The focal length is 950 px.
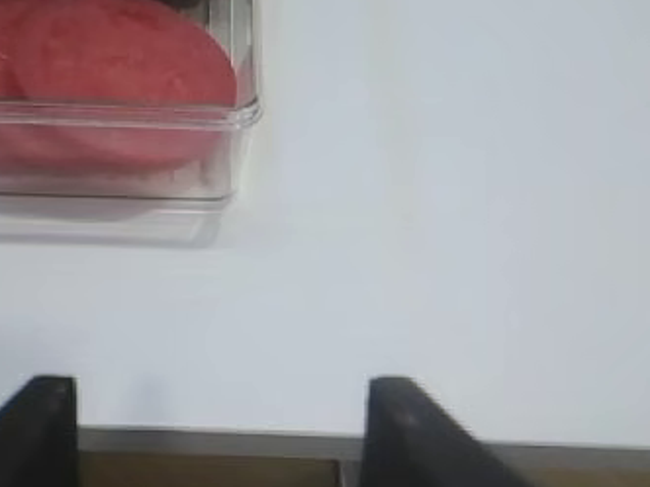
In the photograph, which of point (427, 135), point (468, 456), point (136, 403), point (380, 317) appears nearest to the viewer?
point (468, 456)

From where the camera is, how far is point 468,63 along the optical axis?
39.1cm

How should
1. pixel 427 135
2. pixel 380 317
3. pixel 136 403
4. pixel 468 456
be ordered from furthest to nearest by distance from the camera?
1. pixel 427 135
2. pixel 380 317
3. pixel 136 403
4. pixel 468 456

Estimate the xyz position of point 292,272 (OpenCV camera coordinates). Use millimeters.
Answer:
(-11, 10, 318)

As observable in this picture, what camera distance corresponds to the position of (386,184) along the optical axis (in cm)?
34.7

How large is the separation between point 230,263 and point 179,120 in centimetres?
5.1

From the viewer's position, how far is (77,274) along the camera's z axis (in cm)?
30.5

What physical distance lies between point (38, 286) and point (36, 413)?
0.209 meters

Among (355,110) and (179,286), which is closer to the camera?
(179,286)

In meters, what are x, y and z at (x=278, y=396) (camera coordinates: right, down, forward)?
(-0.014, 0.046, 0.290)

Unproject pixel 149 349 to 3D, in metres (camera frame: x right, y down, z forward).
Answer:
(-0.054, 0.033, 0.293)

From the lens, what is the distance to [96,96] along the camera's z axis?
1.014 feet

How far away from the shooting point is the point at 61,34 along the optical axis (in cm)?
32.3

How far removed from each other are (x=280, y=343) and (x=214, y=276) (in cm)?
3.3

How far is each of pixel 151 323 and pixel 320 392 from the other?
2.25 inches

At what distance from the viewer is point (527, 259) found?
1.099 feet

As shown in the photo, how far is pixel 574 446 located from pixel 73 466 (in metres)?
0.212

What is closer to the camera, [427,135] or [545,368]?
[545,368]

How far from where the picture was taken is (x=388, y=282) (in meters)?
0.321

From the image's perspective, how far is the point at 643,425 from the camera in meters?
0.302

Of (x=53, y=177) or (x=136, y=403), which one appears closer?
(x=136, y=403)

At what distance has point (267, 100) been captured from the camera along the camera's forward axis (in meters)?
0.364

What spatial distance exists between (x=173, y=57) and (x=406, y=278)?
0.113 m
